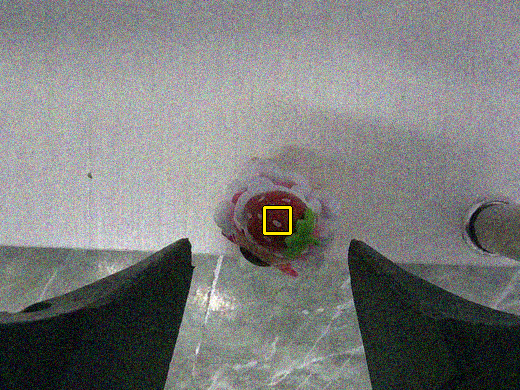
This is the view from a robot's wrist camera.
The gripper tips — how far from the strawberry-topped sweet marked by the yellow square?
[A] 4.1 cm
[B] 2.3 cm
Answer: [A]
